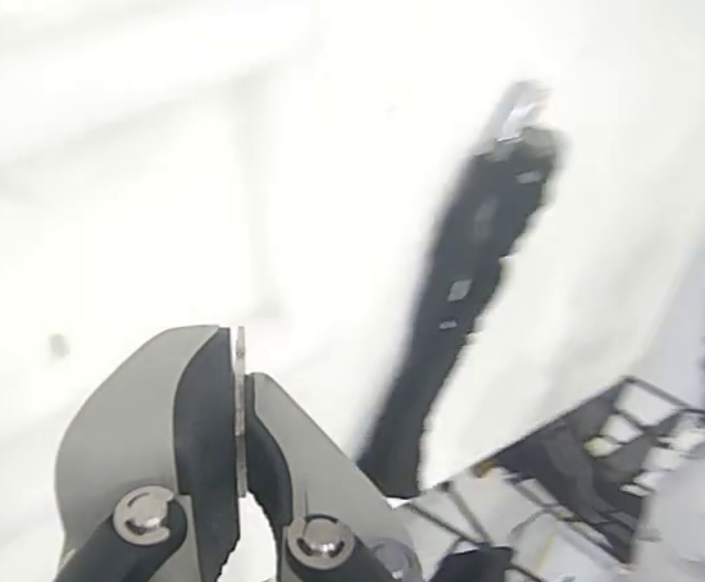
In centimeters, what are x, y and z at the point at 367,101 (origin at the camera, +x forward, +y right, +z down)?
(32.3, 0.6, -9.3)

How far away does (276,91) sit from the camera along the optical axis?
0.923ft

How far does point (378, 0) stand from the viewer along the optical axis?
0.988 ft

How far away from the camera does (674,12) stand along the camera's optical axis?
0.49 m

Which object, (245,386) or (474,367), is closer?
(245,386)

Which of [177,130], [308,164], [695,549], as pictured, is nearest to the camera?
[177,130]

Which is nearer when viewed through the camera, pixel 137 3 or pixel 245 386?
pixel 245 386

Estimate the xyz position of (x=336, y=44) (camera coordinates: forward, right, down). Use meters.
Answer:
(0.294, -0.008, -0.111)

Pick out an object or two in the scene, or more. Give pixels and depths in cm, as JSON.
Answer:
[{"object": "key", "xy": [242, 441], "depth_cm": 12.2}]

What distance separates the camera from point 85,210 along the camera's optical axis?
0.22 metres

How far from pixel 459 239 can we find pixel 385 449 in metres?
0.16

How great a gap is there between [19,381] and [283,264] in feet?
0.49

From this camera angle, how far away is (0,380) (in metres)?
0.22

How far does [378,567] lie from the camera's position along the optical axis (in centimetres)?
8.2

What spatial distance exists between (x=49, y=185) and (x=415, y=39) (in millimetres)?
200

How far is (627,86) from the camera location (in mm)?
496

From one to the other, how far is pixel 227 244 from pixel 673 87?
42.6 cm

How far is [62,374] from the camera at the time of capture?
0.24m
